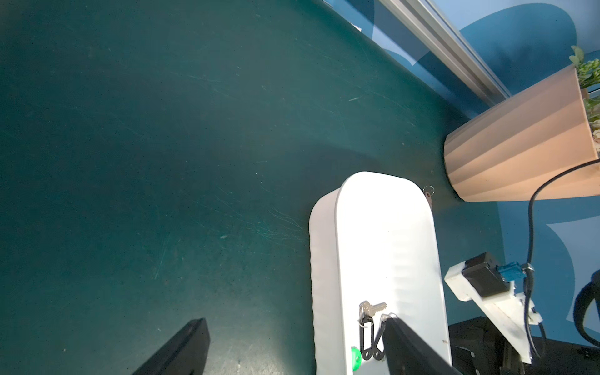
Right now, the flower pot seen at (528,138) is 426 mm from the gripper tips.
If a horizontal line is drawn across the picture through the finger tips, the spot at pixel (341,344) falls below it.
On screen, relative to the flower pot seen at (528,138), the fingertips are lower.
